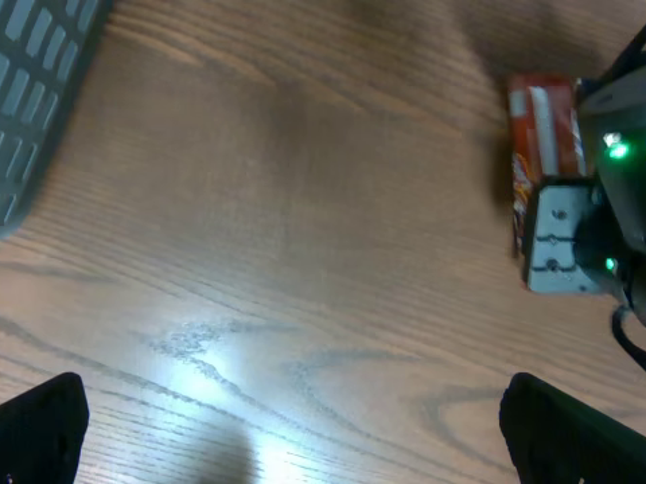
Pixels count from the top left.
What distance separates pixel [250, 386] from the camera (centimetres)? No need to be exact. Tell me briefly.
Pixel [250, 386] sits about 35 centimetres away.

Estimate the distance that separates pixel [361, 149] and pixel [355, 429]. In centimetres, please. No need to be exact. Tell me briefly.
Somewhere around 23 centimetres.

Camera distance of pixel [250, 436] (centimetres)? No need to be exact. Tell me briefly.
It's 35 centimetres away.

Estimate depth: pixel [361, 149]. In centimetres, please. No need to be exact. Tell me briefly.
Somewhere near 36 centimetres.

